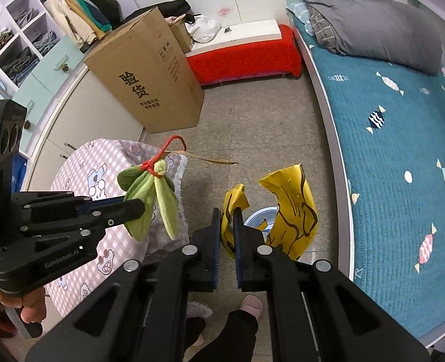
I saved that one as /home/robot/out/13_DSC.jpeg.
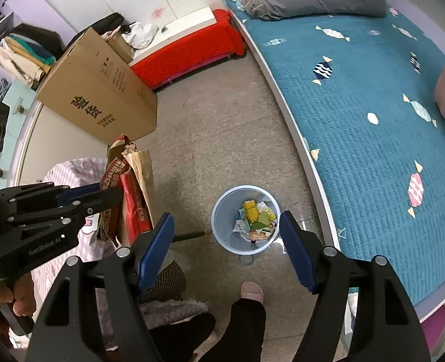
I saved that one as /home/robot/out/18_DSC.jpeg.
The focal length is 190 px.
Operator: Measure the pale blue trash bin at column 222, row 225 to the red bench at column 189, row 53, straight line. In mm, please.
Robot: 1127
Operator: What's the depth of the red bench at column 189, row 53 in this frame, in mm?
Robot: 1079
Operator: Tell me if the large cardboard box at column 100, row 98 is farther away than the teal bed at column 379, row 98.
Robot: yes
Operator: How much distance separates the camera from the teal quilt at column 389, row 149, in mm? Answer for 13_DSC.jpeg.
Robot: 458
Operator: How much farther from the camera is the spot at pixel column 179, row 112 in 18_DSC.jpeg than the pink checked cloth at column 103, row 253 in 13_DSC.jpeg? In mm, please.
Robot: 925
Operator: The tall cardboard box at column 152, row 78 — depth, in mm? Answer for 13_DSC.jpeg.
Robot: 919
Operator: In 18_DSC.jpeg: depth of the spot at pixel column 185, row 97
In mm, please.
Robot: 1271
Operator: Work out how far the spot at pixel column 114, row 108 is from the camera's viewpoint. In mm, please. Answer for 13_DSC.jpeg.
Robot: 1086
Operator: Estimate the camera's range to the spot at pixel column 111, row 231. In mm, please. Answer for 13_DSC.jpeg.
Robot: 330
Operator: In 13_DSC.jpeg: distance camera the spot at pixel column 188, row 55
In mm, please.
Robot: 1124
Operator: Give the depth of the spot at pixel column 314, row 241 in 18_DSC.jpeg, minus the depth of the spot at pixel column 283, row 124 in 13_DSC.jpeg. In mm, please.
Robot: -1030
